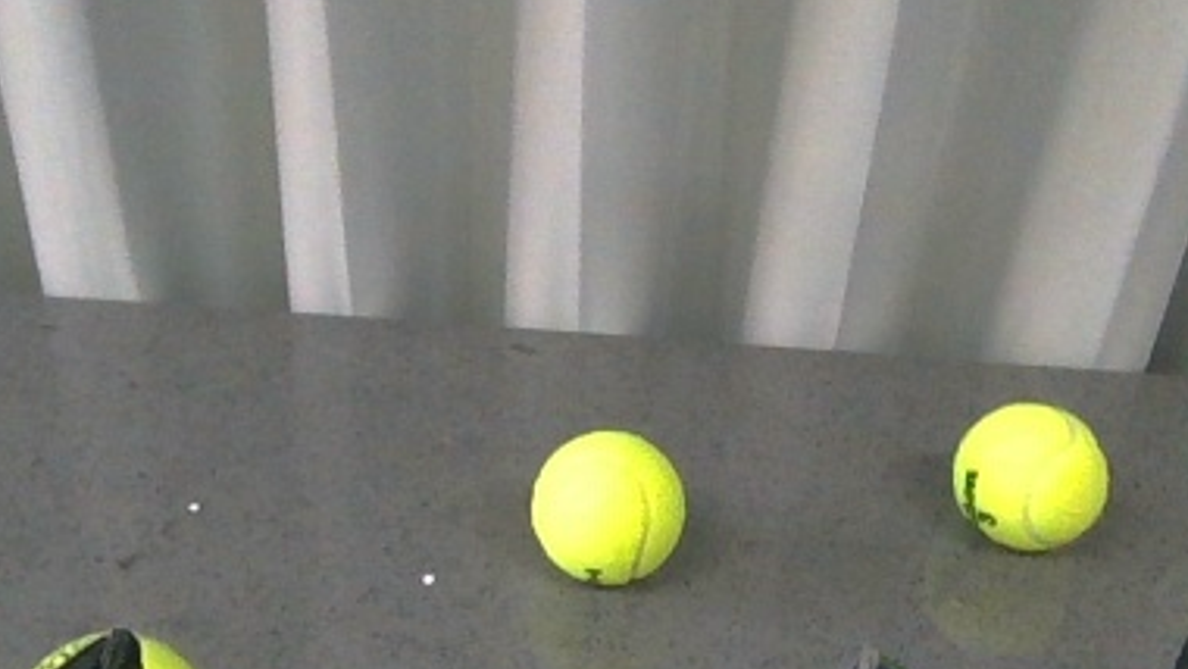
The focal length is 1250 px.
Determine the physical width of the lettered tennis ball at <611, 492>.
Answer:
6.5 cm
